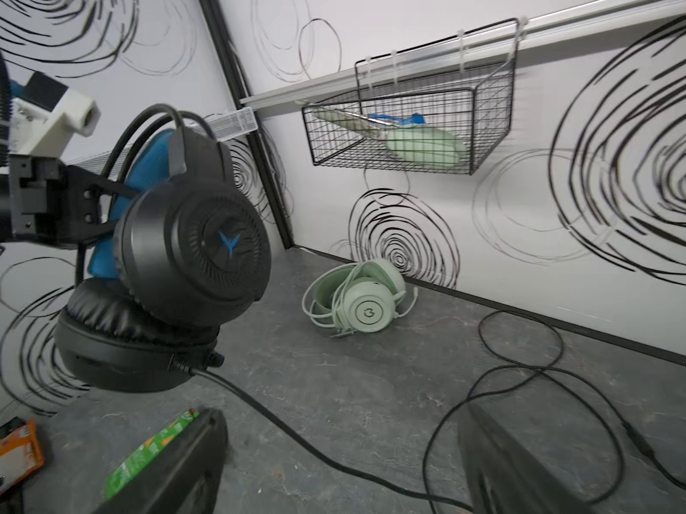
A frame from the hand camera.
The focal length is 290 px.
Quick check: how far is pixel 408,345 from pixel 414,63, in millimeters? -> 446 mm
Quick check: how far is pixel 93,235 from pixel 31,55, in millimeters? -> 532 mm
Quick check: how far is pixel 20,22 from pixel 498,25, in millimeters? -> 789 mm
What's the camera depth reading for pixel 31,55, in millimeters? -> 521 mm
